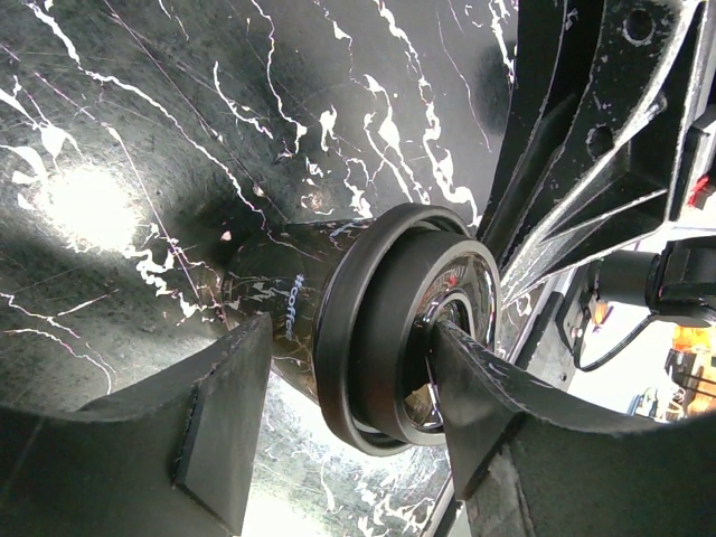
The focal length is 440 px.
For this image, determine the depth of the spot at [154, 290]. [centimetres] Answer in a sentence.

The z-distance from the camera to the spot at [154, 290] is 18.3 cm.

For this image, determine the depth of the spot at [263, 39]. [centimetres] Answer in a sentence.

The z-distance from the camera to the spot at [263, 39] is 20.0 cm.

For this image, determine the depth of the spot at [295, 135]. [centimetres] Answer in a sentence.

The z-distance from the camera to the spot at [295, 135] is 21.9 cm.

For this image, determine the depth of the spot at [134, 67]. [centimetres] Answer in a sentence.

The z-distance from the camera to the spot at [134, 67] is 16.6 cm.

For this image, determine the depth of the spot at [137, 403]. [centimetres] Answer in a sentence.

The z-distance from the camera to the spot at [137, 403] is 7.4 cm.

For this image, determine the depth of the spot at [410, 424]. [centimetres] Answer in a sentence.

The z-distance from the camera to the spot at [410, 424] is 13.1 cm.

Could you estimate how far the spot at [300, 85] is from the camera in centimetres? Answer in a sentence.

In this image, the depth of the spot at [300, 85] is roughly 21.7 cm.

